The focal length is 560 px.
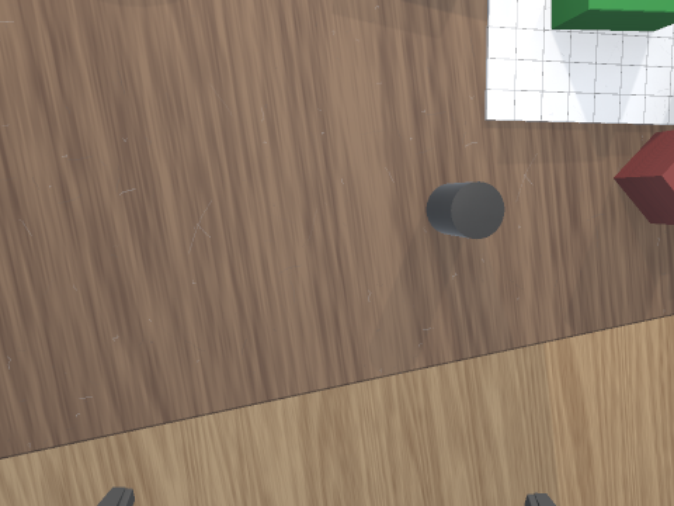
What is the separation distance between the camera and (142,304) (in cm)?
31.4

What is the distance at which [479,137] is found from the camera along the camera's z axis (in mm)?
341

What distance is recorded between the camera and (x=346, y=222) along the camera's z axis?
1.085 ft

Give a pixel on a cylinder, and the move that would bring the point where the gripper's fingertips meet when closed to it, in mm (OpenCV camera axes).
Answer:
[465, 210], offset (71, -81, 169)

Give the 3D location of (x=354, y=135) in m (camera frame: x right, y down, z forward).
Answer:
(0.010, -0.069, 0.326)

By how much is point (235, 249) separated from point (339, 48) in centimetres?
13.0

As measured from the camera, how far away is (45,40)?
29.2 centimetres

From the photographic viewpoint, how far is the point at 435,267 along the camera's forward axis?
344 mm

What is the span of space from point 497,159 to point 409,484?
85.5 centimetres

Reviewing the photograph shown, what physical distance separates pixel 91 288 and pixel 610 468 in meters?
1.147

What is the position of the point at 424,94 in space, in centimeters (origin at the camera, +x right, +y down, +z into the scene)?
(5.2, -9.4, 33.2)

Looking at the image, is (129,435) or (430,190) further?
(129,435)

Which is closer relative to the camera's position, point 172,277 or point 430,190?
point 172,277

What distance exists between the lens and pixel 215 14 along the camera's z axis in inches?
12.04

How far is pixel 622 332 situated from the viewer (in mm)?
1097

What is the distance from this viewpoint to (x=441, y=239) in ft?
1.125

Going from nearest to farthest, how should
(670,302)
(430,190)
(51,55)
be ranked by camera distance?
(51,55), (430,190), (670,302)

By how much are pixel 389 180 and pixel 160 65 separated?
0.143 m
